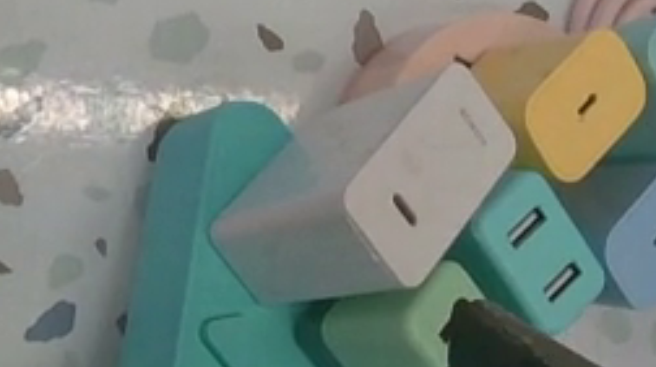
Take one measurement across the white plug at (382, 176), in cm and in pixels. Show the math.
Actual size ≈ 7.4 cm
Endpoints: (273, 304), (470, 75)
Size in the image = √((470 - 273)² + (304 - 75)²) = 302 px
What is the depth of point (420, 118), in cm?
23.1
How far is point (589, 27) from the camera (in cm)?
35.8
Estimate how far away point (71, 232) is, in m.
0.28
